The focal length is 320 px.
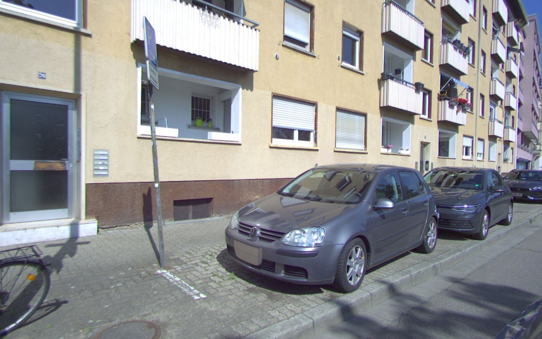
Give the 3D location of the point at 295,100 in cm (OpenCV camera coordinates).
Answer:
(71, -194, 940)

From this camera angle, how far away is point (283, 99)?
9094 mm

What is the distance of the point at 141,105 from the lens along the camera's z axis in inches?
247

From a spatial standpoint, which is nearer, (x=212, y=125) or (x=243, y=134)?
(x=243, y=134)

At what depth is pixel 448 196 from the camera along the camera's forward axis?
24.2 ft

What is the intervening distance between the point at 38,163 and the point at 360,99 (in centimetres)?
977

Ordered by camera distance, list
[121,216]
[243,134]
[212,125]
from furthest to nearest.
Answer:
1. [212,125]
2. [243,134]
3. [121,216]

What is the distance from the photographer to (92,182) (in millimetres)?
5722

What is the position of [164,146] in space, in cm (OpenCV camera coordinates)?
(-224, -46, 664)

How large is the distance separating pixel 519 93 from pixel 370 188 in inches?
1412

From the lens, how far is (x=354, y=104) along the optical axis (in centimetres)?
1135

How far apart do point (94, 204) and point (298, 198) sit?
3.87m

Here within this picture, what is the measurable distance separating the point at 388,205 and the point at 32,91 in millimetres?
5823

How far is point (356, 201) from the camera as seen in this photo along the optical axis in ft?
13.4

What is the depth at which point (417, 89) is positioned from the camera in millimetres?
13667

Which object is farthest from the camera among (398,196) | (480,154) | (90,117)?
(480,154)

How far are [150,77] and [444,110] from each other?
1599cm

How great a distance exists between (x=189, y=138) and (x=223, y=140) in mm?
1266

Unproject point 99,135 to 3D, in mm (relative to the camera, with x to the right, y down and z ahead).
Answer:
(-3172, -608, 5791)

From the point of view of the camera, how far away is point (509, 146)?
28752 mm

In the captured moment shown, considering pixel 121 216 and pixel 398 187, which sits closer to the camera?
pixel 398 187

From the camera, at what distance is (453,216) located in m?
6.44

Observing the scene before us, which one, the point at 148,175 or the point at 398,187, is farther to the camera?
the point at 148,175
